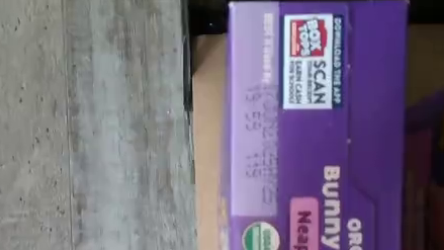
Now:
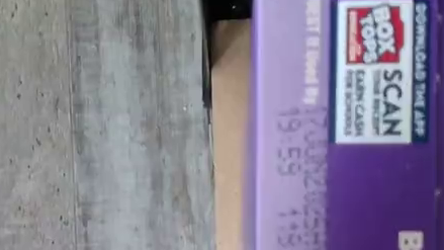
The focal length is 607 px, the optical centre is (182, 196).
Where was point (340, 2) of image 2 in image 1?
[285, 16]
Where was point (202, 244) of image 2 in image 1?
[183, 230]
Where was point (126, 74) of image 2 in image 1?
[117, 81]
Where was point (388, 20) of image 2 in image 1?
[317, 28]
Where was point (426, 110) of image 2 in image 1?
[341, 87]
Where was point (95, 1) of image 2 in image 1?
[89, 17]
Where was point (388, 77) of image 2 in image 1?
[317, 65]
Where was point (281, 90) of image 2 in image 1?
[247, 74]
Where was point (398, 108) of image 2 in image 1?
[324, 86]
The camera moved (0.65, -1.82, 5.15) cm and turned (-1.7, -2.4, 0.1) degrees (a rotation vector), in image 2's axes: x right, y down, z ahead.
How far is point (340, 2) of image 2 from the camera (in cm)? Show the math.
In image 1: (285, 16)
Lens distortion: small
With the camera's turn undone = (285, 16) rotated by (1.7, 2.4, -0.1) degrees = (312, -6)
Shift in x = 312 - 340 = -28 px
Pixels from centre = 312 - 182 = 130 px
Depth = (focal length * move right - pixels from centre * move ahead) / shift = (607 * 0.65 - 130 * 5.15) / (-28) = (394.55 - 669.5) / (-28) = -274.95 / (-28) = 9.8 cm
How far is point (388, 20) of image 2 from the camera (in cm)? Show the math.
In image 1: (317, 28)
Lens distortion: small
With the camera's turn undone = (317, 28) rotated by (1.7, 2.4, -0.1) degrees = (345, 6)
Shift in x = 345 - 388 = -43 px
Pixels from centre = 345 - 182 = 163 px
Depth = (focal length * move right - pixels from centre * move ahead) / shift = (607 * 0.65 - 163 * 5.15) / (-43) = (394.55 - 839.45) / (-43) = -444.9 / (-43) = 10.3 cm
